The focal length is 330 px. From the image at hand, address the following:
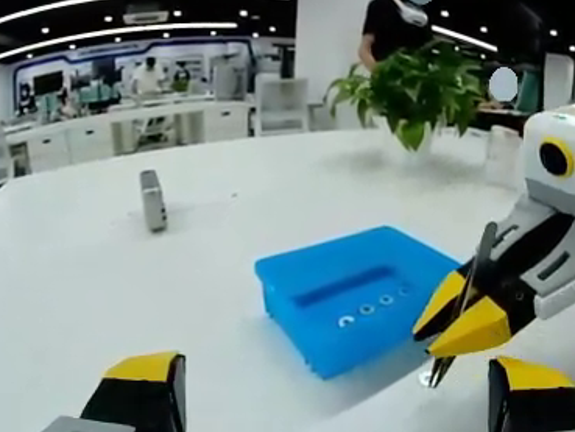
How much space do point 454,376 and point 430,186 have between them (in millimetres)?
512

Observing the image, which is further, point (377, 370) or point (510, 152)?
point (510, 152)

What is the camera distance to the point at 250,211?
0.549 meters

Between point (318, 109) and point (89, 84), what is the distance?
3882 mm

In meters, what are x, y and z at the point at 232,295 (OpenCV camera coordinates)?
(-0.059, 0.083, 0.338)

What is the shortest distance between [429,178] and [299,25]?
3353 mm

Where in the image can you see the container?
[306, 317]

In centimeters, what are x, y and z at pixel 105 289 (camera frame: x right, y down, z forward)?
(-21.8, 8.7, 34.1)

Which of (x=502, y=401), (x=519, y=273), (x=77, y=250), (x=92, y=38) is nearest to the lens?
(x=502, y=401)

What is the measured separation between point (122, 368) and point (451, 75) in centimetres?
77.8

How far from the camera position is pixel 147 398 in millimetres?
78

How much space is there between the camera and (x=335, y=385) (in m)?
0.227

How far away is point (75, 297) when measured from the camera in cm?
32.0

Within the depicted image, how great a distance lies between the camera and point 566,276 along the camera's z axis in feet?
0.418

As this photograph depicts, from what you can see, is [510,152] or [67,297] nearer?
[67,297]

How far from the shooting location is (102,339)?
26.6 centimetres

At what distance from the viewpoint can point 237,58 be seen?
4.831 m

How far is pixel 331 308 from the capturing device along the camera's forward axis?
31.0 centimetres
